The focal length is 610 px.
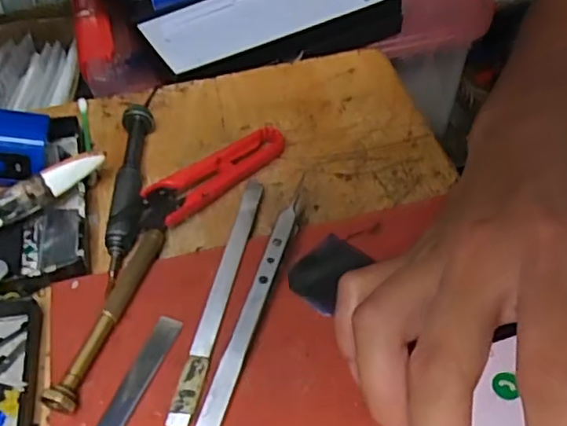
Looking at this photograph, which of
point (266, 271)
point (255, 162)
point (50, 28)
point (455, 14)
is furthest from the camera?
point (50, 28)

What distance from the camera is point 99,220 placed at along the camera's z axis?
1.008 ft

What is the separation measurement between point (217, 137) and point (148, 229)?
0.08 metres

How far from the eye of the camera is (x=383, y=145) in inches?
13.25

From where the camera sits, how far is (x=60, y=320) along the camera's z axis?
27.0cm

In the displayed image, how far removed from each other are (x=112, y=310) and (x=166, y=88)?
0.16 m

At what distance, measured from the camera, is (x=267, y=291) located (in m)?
0.27

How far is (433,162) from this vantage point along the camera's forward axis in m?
0.33

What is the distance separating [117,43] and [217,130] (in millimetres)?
150

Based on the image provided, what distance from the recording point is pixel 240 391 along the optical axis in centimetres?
24.4

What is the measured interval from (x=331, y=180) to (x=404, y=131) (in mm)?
56

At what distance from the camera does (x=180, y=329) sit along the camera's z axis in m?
0.26

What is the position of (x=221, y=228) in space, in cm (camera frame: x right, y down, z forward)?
(-3.2, 0.8, 30.6)

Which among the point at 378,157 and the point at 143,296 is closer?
the point at 143,296

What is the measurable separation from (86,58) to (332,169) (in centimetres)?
22.8

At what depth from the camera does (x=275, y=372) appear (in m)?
0.25

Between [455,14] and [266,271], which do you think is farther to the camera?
[455,14]

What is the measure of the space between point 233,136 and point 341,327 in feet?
0.49

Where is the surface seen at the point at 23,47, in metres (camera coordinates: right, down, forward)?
(-0.227, -0.144, 0.528)

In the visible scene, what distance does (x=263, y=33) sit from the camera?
45.5cm

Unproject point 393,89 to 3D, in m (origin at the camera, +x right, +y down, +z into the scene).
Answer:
(0.066, -0.074, 0.367)

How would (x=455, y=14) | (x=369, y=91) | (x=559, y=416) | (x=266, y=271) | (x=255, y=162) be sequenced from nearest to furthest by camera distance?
(x=559, y=416) < (x=266, y=271) < (x=255, y=162) < (x=369, y=91) < (x=455, y=14)

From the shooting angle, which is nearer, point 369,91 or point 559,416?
point 559,416
